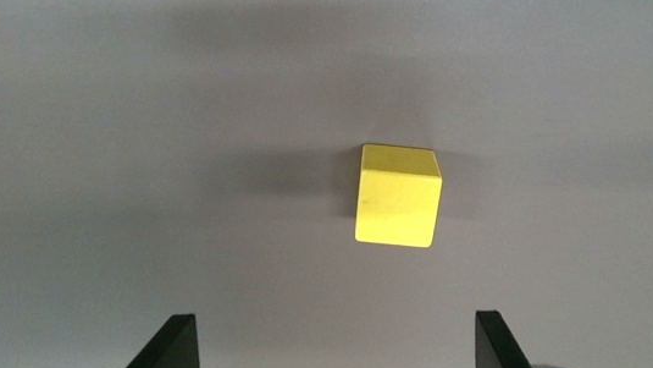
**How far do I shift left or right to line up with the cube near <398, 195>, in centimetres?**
Close to 3.0 centimetres right.

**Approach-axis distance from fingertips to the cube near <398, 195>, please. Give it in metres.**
Roughly 0.120 metres ahead of the tips.

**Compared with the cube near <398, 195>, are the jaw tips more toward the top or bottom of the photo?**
The jaw tips are closer to the bottom edge than the cube near <398, 195>.

